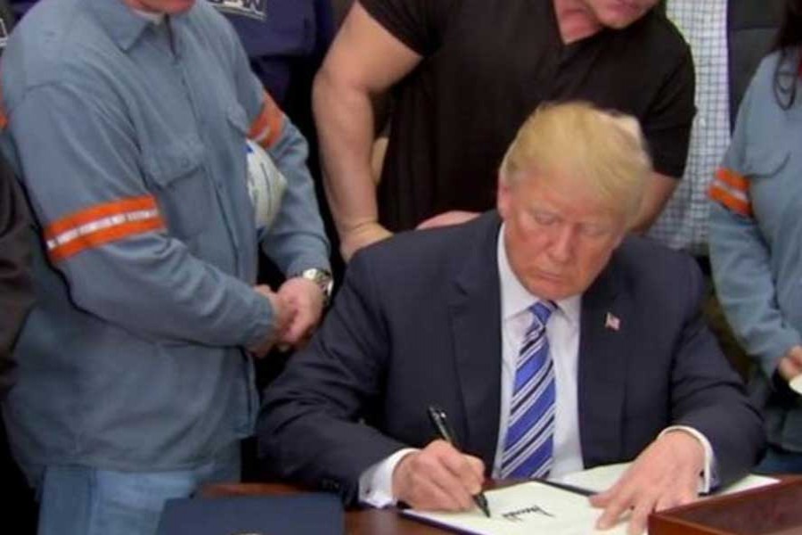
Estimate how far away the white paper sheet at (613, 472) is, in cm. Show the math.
Endpoints: (562, 476), (778, 482)
Actual span ≈ 32.4 cm
Span in the image = √((778 - 562)² + (482 - 476)²) = 216 px
Focal length ≈ 1580 px
Distance = focal length · actual span / span in the image = 1580 · 32.4 / 216 = 237.0 cm
